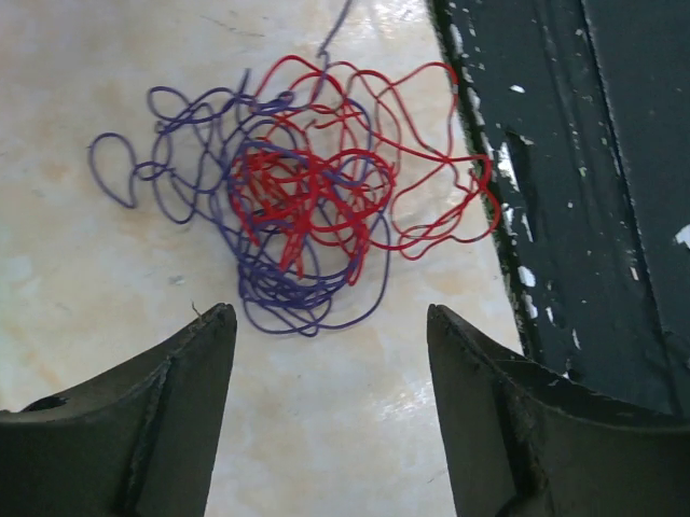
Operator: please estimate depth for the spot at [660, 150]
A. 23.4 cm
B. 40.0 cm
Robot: A
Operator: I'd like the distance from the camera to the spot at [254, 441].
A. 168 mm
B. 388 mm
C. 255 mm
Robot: C
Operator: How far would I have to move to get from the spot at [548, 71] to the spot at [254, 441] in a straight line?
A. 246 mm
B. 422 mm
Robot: A
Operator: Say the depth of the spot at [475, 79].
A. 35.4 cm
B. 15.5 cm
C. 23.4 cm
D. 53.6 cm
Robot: C
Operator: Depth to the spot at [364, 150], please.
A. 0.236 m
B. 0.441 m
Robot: A
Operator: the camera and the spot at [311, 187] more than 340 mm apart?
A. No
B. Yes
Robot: A
